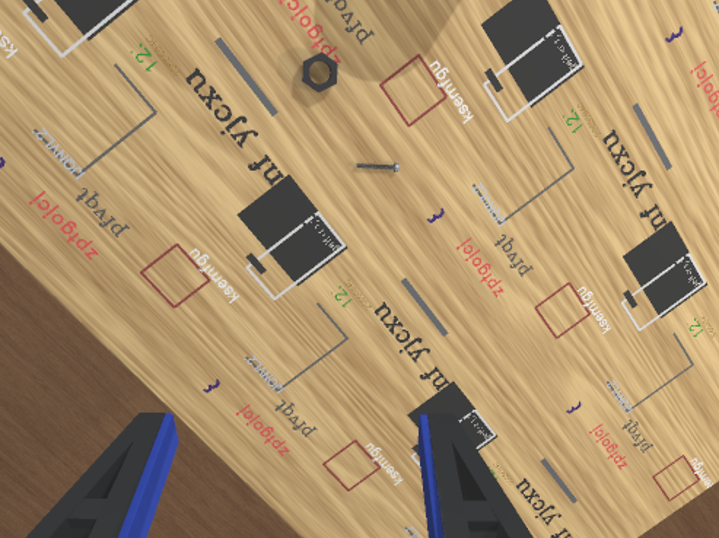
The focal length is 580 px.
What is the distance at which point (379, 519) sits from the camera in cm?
44.1

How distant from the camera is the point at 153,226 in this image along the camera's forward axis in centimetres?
34.9

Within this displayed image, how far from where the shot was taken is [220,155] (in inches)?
13.48

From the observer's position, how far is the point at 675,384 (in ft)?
1.460

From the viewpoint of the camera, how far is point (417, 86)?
0.348 meters

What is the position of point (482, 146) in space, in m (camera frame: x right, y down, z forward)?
(0.077, -0.077, 0.365)

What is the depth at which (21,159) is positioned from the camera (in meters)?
0.326

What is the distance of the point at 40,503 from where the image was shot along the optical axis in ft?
4.704

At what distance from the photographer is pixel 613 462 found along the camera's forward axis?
459mm

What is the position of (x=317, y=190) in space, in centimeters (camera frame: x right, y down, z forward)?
(-2.6, -4.9, 35.8)

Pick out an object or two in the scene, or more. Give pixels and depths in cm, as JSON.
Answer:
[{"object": "bolt", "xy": [379, 166], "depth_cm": 35.5}, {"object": "nut", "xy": [331, 67], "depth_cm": 32.7}]
